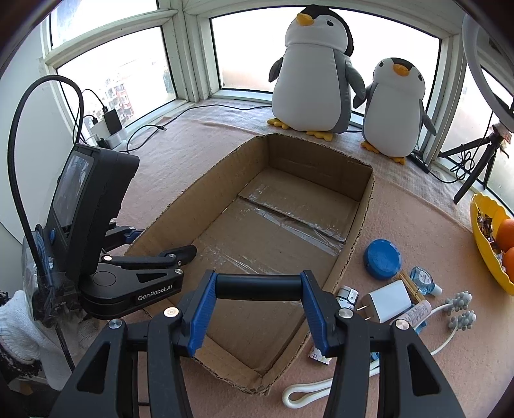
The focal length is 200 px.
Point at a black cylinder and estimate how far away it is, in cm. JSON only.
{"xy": [259, 286], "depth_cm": 11.0}
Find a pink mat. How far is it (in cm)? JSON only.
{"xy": [418, 225], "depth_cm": 22.7}
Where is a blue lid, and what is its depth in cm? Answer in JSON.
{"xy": [382, 259], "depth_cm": 19.1}
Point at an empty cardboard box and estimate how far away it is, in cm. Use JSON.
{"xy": [360, 222], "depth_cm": 17.2}
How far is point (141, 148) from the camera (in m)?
0.407
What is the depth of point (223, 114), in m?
0.474
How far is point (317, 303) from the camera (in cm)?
8.3
